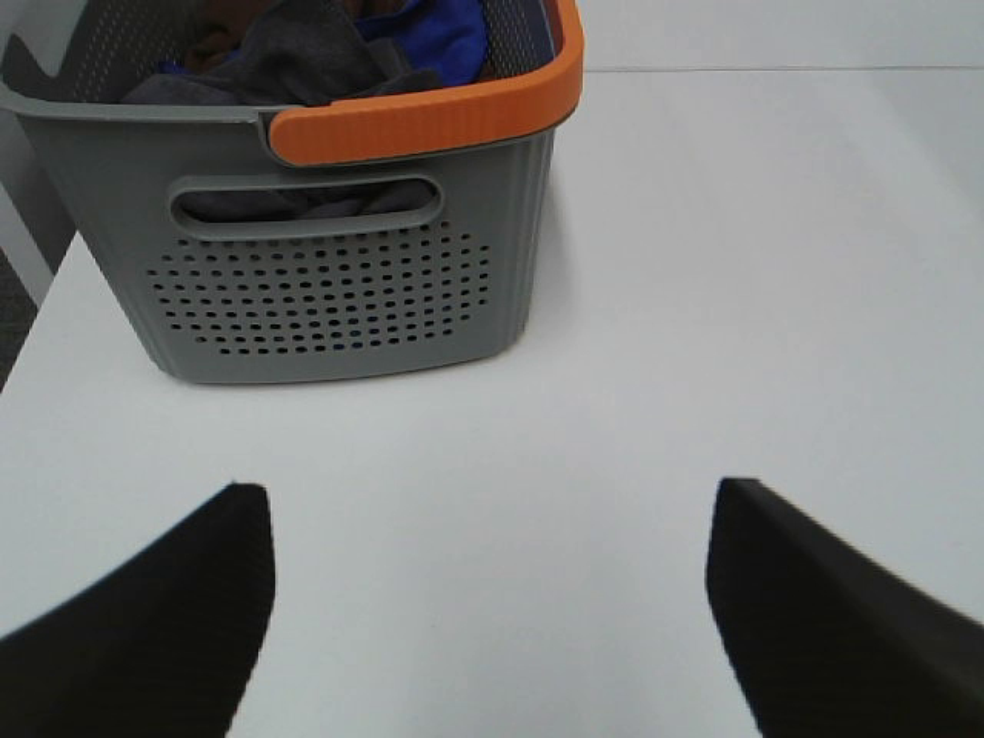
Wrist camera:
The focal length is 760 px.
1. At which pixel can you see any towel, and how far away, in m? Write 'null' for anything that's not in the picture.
(309, 63), 0.466 m
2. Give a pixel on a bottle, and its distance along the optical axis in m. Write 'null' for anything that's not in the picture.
null
